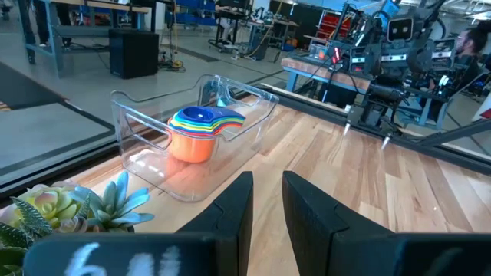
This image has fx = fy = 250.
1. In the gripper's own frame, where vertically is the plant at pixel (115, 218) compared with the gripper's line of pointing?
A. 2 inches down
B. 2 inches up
A. 2 inches down
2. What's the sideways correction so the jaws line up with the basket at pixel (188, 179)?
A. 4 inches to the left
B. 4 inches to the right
A. 4 inches to the left
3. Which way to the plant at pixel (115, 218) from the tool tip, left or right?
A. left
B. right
A. left
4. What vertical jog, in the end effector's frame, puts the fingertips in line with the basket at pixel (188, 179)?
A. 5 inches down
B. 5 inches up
A. 5 inches down
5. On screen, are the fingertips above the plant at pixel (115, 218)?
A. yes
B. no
A. yes
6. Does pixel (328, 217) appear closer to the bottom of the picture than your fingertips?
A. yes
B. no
A. yes
